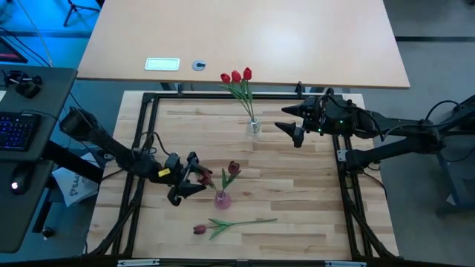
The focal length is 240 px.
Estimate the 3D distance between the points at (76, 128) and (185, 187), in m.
0.374
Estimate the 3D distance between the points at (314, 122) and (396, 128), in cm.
22.0
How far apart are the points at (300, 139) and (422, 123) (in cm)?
34.8
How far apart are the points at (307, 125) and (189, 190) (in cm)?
40.5
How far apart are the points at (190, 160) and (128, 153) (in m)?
0.200
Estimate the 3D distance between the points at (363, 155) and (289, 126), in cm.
38.3
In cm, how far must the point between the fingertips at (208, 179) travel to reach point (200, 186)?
3.6
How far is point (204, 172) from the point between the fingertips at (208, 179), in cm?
3.8
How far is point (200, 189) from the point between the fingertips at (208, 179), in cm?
3.9
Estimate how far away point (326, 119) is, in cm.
67.5
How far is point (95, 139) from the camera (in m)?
0.698
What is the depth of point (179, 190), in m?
0.689
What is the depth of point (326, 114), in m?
0.685
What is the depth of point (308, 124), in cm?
69.5
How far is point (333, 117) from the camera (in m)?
0.601
